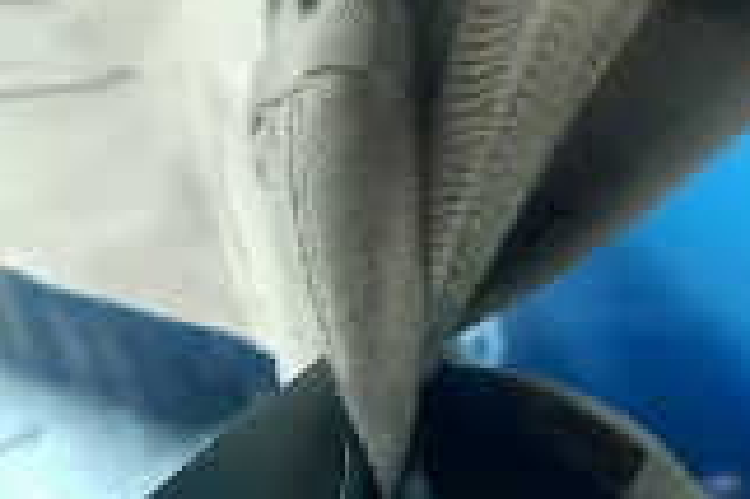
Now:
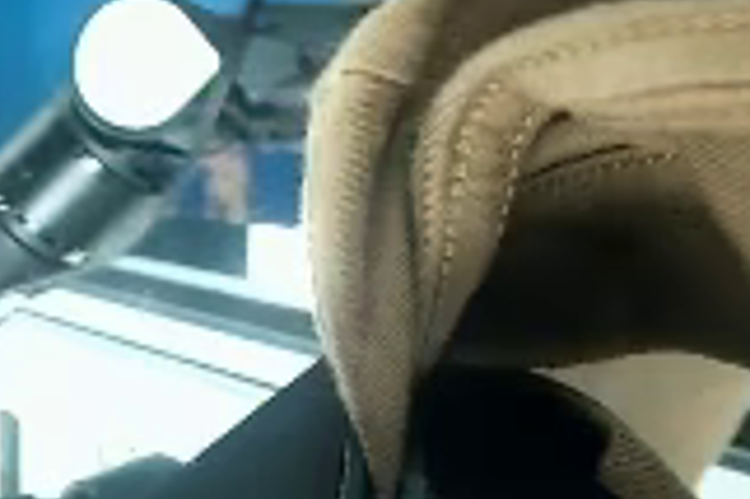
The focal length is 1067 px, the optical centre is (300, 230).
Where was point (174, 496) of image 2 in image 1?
on the gripper
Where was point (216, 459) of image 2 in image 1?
on the gripper
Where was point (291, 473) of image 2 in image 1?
on the gripper
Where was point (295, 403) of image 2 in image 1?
on the gripper
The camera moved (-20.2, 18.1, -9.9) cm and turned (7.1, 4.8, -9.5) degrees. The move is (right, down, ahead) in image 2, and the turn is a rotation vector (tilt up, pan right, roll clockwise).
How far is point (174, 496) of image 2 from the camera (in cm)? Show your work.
Same point in image 1: it moves with the camera, so can't triangulate
Depth by eye ~ 11.5 cm
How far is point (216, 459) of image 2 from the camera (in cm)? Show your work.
Same point in image 1: it moves with the camera, so can't triangulate
Depth by eye ~ 12.3 cm
